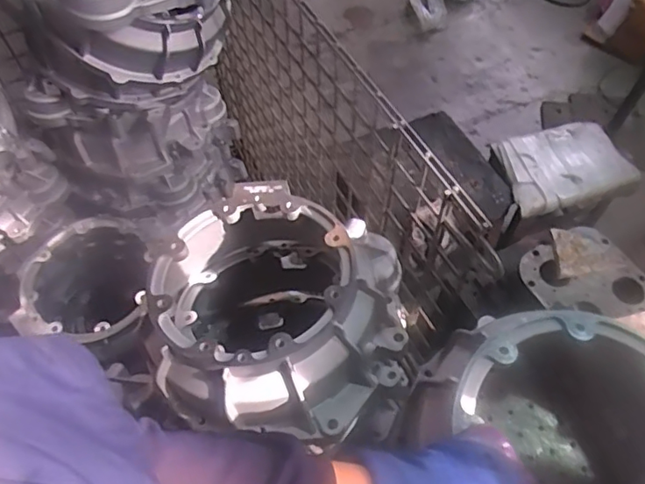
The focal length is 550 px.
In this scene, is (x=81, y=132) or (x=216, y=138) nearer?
(x=81, y=132)

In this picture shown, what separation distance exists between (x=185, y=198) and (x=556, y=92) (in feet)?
4.790

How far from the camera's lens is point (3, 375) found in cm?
30.4

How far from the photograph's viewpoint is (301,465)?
0.391m

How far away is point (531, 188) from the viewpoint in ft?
4.425

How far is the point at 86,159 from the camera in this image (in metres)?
1.146

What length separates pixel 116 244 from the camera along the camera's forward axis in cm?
117.1

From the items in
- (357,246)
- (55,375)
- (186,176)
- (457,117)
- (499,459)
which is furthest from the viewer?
(457,117)

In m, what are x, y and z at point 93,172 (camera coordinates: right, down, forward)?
(-0.479, -0.146, 1.175)

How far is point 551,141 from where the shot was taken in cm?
142.5

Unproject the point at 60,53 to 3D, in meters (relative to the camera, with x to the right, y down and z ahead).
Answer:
(-0.431, -0.309, 0.927)

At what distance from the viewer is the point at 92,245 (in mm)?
1172

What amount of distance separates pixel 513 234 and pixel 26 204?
1156 mm

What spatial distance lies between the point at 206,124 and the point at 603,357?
0.899 m

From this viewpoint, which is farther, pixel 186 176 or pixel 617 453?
pixel 186 176

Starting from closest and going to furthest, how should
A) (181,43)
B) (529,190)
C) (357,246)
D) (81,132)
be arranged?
(357,246) → (181,43) → (81,132) → (529,190)

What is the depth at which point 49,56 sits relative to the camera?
947mm

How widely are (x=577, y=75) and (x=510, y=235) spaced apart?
989 millimetres

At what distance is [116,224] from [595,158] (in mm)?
1180

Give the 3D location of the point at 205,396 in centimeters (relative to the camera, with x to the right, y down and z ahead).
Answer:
(-12.9, 17.1, 61.5)

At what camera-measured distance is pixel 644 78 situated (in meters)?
1.743

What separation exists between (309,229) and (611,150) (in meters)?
1.022

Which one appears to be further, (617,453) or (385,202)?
(385,202)
